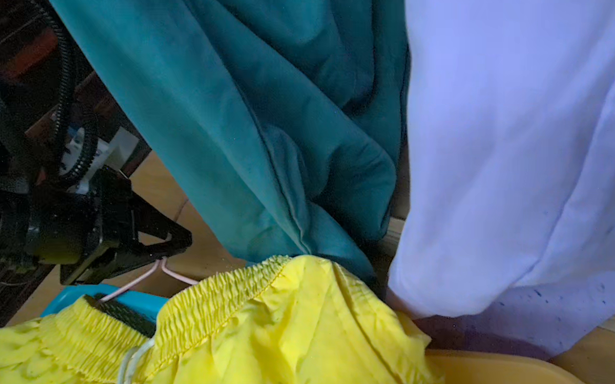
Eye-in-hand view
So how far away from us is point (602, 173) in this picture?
I'd estimate 8.5 centimeters.

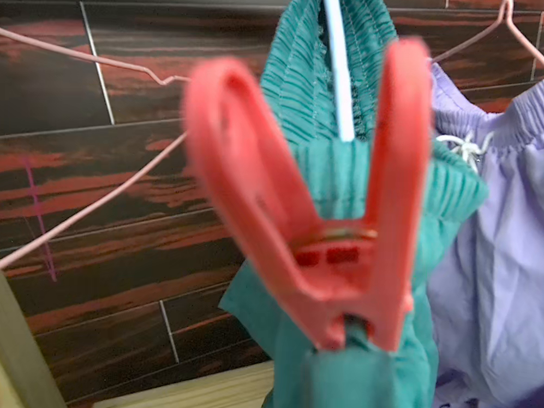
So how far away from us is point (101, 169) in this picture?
I'd estimate 46.5 centimeters.

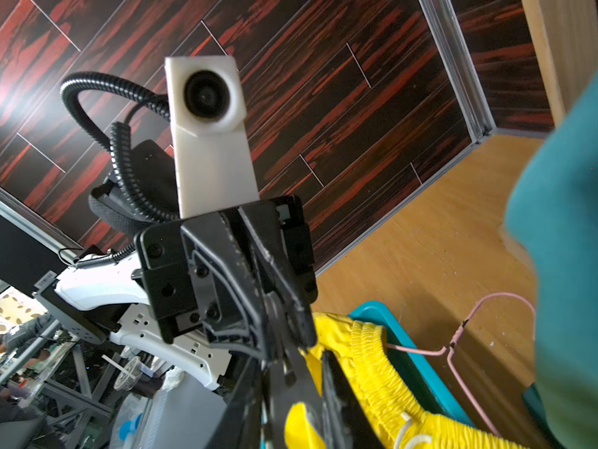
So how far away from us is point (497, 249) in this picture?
I'd estimate 45.7 centimeters.

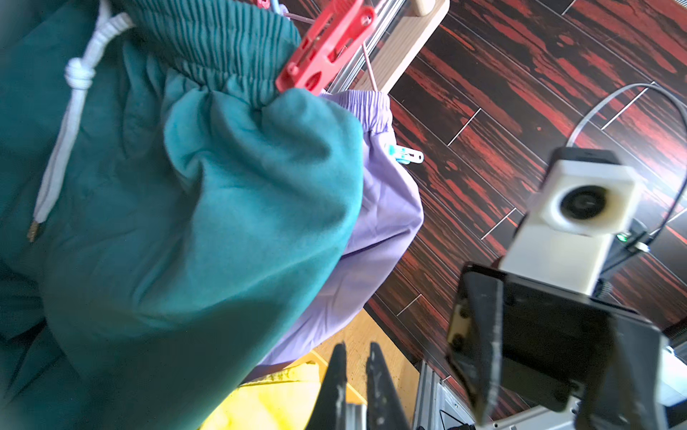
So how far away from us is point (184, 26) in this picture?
I'd estimate 11.4 centimeters.

